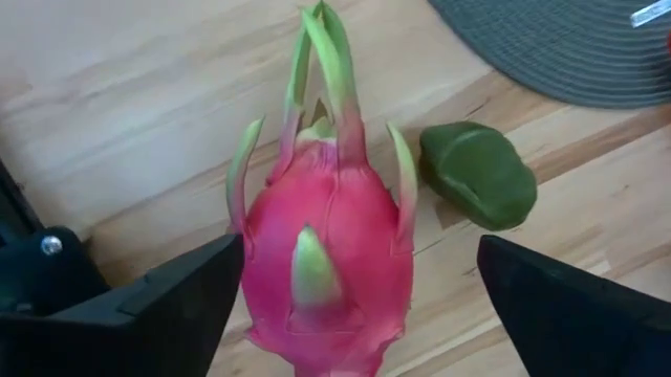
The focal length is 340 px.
In a swap of the green fruit at (474, 171) and the pink dragon fruit at (325, 226), is the pink dragon fruit at (325, 226)'s trip across the image toward the right or left? Right
From the viewpoint of someone looking out from the camera, is the green fruit at (474, 171) on their left or right? Right
